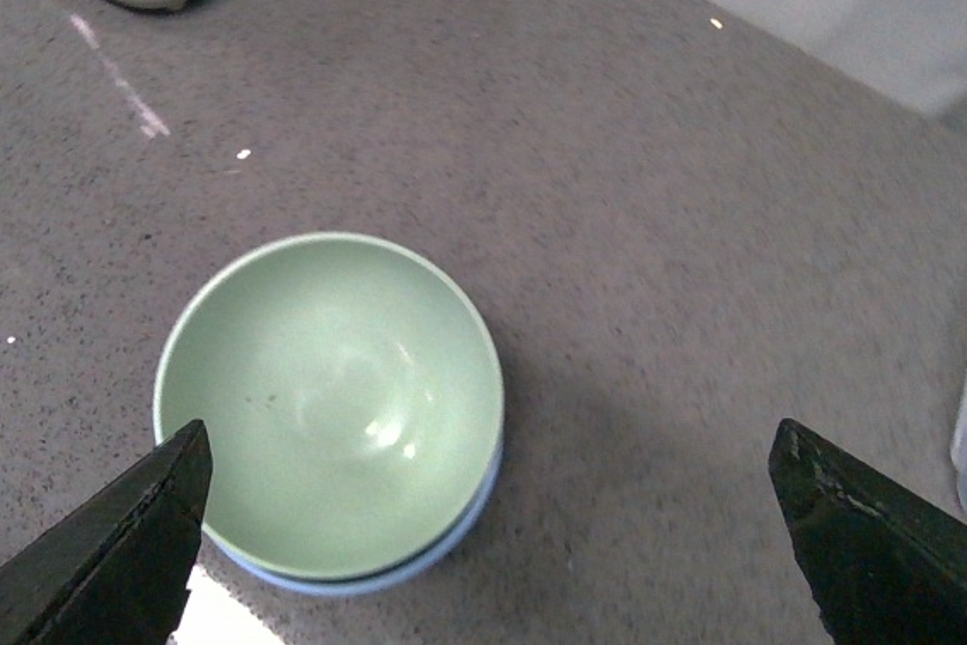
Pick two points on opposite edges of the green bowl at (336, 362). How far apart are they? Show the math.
Real span ≈ 13.4 cm
Opposite edges: (251, 254), (413, 554)
Apparent span = sqrt((413 - 251)^2 + (554 - 254)^2) = 341 px
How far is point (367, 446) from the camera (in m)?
0.319
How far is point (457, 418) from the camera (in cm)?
29.9
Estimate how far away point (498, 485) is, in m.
0.328
